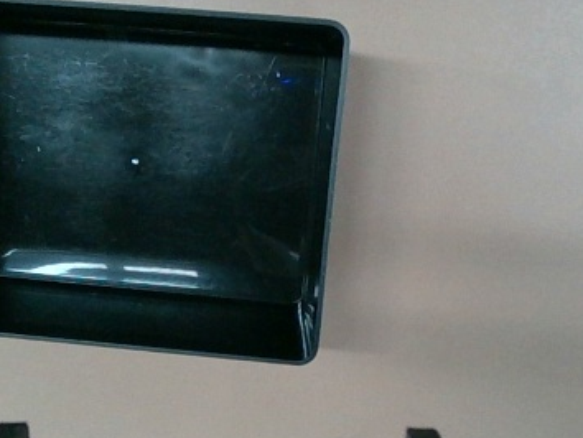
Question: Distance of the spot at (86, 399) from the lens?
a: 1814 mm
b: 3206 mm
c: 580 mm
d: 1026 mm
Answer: c

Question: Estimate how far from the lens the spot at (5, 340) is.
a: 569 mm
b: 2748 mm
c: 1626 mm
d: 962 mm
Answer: a

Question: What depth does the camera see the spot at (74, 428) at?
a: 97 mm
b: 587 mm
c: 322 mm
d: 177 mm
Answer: b

